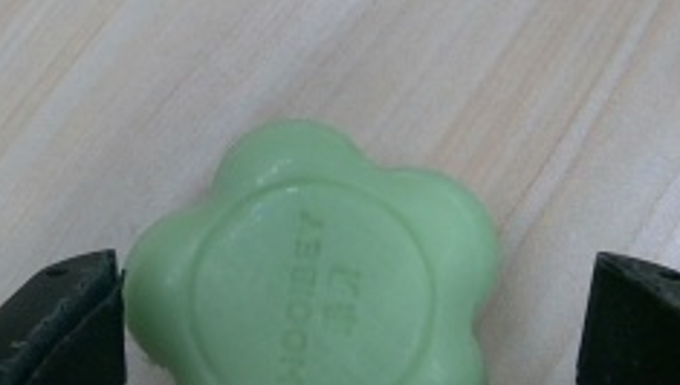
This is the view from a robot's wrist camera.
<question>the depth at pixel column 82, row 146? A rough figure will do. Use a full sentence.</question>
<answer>Along the camera's viewing axis, pixel column 82, row 146 is 14 centimeters out.</answer>
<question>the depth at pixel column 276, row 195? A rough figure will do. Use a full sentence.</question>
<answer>Along the camera's viewing axis, pixel column 276, row 195 is 10 centimeters out.</answer>
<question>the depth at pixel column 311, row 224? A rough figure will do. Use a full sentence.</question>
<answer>Along the camera's viewing axis, pixel column 311, row 224 is 10 centimeters out.</answer>
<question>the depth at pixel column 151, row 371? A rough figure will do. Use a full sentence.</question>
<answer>Along the camera's viewing axis, pixel column 151, row 371 is 13 centimeters out.</answer>
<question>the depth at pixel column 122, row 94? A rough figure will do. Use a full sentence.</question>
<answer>Along the camera's viewing axis, pixel column 122, row 94 is 14 centimeters out.</answer>
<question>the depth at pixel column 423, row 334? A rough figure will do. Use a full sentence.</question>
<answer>Along the camera's viewing axis, pixel column 423, row 334 is 10 centimeters out.</answer>
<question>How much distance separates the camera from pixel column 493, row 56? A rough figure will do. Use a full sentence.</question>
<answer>Measured from the camera, pixel column 493, row 56 is 15 centimeters away.</answer>
